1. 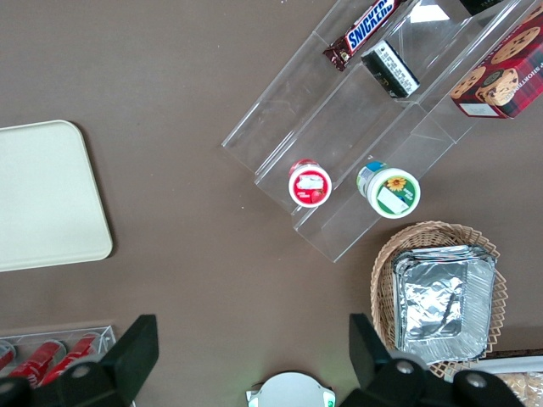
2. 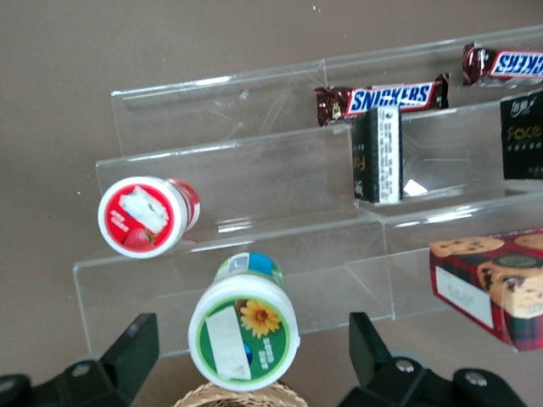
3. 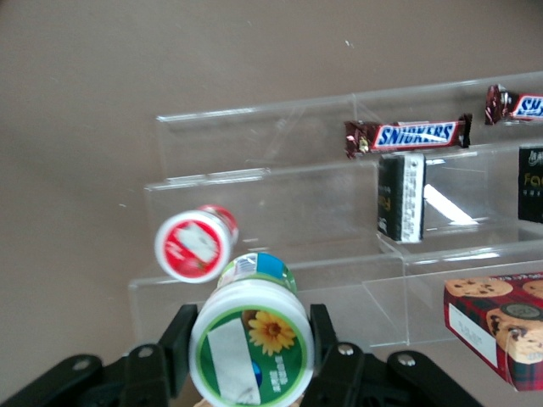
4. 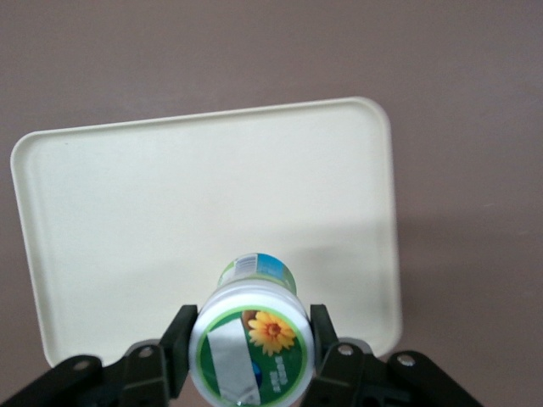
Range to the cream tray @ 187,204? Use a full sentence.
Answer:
From the viewpoint of this photo, the cream tray @ 187,204 is 342 mm away.
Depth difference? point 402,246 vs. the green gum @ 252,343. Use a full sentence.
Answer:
With the green gum @ 252,343 set to zero depth, point 402,246 sits at 205 mm.
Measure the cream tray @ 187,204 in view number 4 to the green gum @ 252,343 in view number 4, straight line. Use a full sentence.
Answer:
The distance of the cream tray @ 187,204 in view number 4 from the green gum @ 252,343 in view number 4 is about 230 mm.
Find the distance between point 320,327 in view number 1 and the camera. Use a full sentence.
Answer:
Point 320,327 in view number 1 lies at roughly 666 mm from the camera.
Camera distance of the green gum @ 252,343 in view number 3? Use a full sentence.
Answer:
The distance between the camera and the green gum @ 252,343 in view number 3 comes out to 131 mm.
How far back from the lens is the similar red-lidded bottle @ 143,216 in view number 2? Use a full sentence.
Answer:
The range from the camera to the similar red-lidded bottle @ 143,216 in view number 2 is 212 mm.
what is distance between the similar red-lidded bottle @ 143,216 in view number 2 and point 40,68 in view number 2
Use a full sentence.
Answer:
The 3D distance between the similar red-lidded bottle @ 143,216 in view number 2 and point 40,68 in view number 2 comes to 285 mm.
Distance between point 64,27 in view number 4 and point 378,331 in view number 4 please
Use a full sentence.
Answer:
The distance from point 64,27 in view number 4 to point 378,331 in view number 4 is 453 mm.
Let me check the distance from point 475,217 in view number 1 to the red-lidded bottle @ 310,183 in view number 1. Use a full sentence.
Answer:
Measured point to point, point 475,217 in view number 1 and the red-lidded bottle @ 310,183 in view number 1 are 376 mm apart.
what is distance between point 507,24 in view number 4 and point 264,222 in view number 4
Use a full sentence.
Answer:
Between point 507,24 in view number 4 and point 264,222 in view number 4, the distance is 307 mm.
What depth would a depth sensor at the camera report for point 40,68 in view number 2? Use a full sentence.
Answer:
Measured from the camera, point 40,68 in view number 2 is 365 mm away.
